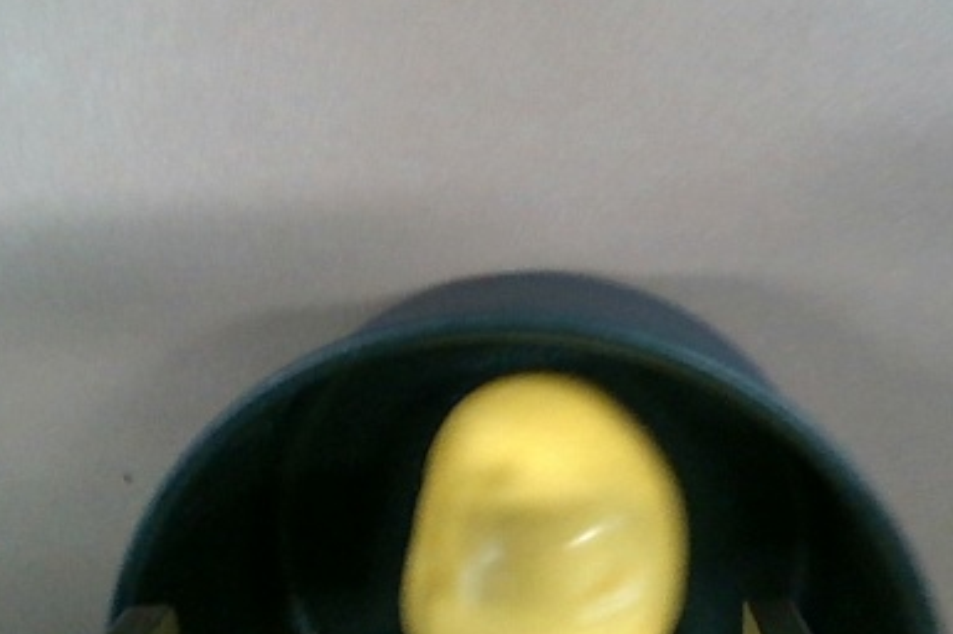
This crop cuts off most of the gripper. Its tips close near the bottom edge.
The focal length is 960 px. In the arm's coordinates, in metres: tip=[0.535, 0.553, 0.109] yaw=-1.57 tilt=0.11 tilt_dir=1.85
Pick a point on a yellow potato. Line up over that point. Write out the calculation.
Yellow potato: at (545, 565)
Going straight down, the gripper lands at: (505, 485)
Error right in the image ≈ 0.009 m
Error up in the image ≈ -0.018 m
Image right, in the arm's axes = (cos(yaw), sin(yaw)) = (cos(-1.57), sin(-1.57)) = (0.001, -1.000)
Image up, in the arm's axes = (-sin(yaw), cos(yaw)) = (1.000, 0.001)
Move = error right × image right + error up × image up = 0.009 × (0.001, -1.000) + (-0.018) × (1.000, 0.001) = (-0.018, -0.009) m
Goal = tip + move = (0.535, 0.553) + (-0.018, -0.009) = (0.517, 0.544) m
Length of the move = √((-0.018)² + (-0.009)²) = 0.02012 m
Lined up before moving (within 0.02 m)? 0.02012 ≥ 0.02, so no
